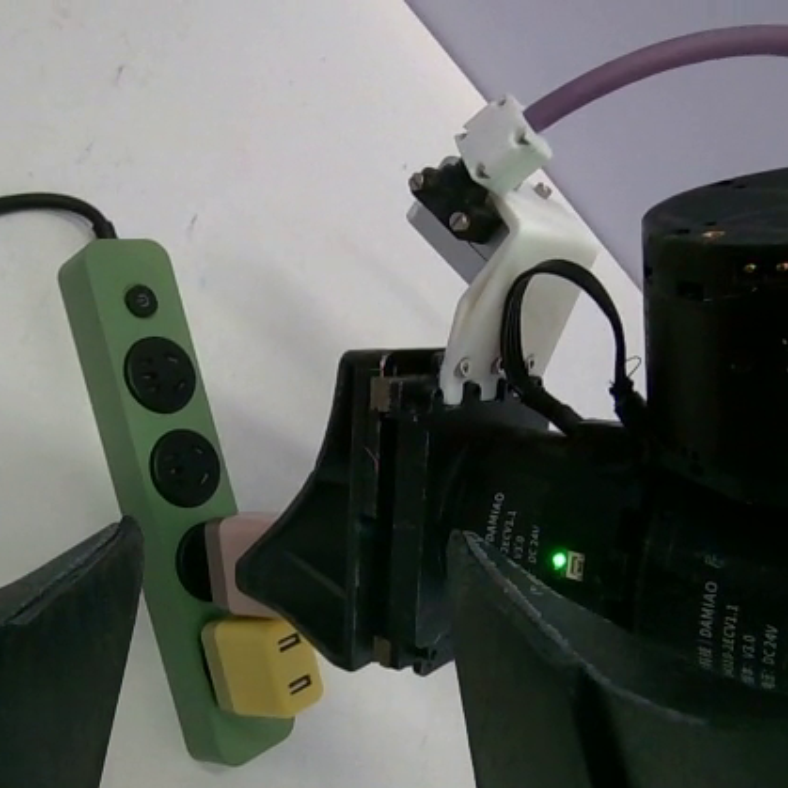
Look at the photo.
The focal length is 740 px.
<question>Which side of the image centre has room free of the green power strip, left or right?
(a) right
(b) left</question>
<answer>(a) right</answer>
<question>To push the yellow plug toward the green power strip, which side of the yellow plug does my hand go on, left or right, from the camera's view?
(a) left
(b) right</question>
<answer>(b) right</answer>
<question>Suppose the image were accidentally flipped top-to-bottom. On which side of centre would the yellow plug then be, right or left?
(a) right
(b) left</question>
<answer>(b) left</answer>
